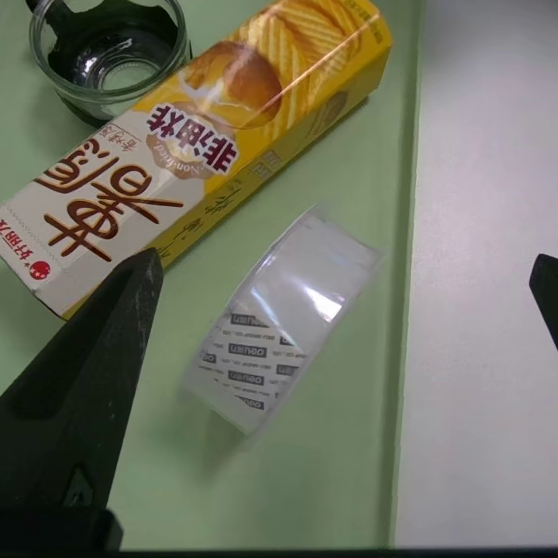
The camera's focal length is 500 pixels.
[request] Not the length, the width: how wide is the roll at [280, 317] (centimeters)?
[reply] 3.5 centimeters.
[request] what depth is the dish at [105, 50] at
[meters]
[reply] 0.283 meters.
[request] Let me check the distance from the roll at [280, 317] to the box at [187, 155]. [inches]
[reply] 3.8 inches.
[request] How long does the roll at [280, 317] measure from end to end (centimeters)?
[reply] 8.5 centimeters.
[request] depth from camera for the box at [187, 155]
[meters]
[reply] 0.223 meters.
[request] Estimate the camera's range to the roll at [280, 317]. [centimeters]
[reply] 17.0 centimeters.
